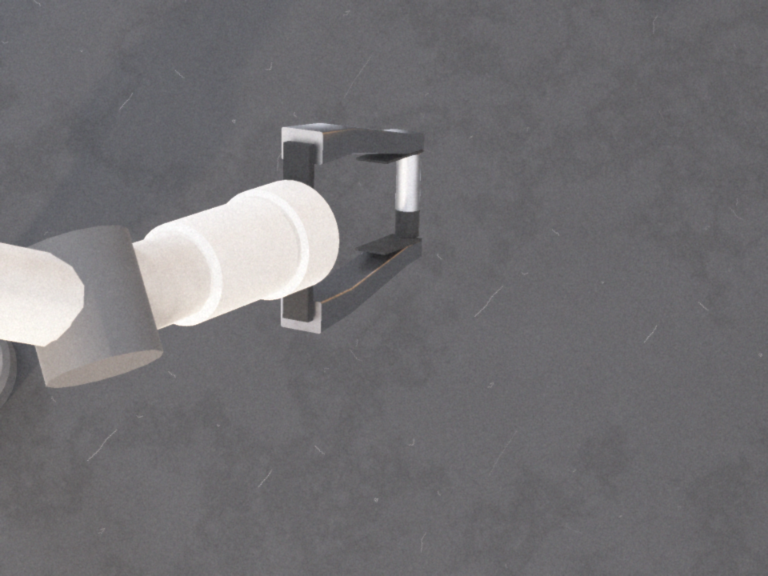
Operator: Could you tell me how far apart the spot at (656, 297) and the spot at (268, 229) really are in cm? Roughly is fine. Spell it out.
Robot: Thirty-seven centimetres.
Operator: Which has the larger depth value, the spot at (309, 290) or the spot at (259, 306)?
Robot: The spot at (259, 306).
Operator: What's the z-distance of the battery @ (408, 197) from the camera in cm? Roughly is fine. Spell it out.
Robot: One hundred twenty-seven centimetres.
Operator: How far off is the spot at (309, 290) from the spot at (412, 190) in cm? Roughly is fine. Spell it out.
Robot: Twelve centimetres.
Operator: How far is the spot at (57, 338) from where the picture was taken in cm? Roughly is fine. Spell it out.
Robot: One hundred centimetres.
Operator: distance from the spot at (57, 338) to the battery @ (408, 197) in cm? Roughly is fine. Spell it out.
Robot: Thirty-two centimetres.
Operator: Of the spot at (656, 297) and the spot at (268, 229), is the latter farther from the camera?
Robot: No.
Operator: What's the distance from my viewpoint to the spot at (405, 390) in cm? Roughly is fine. Spell it out.
Robot: One hundred forty centimetres.
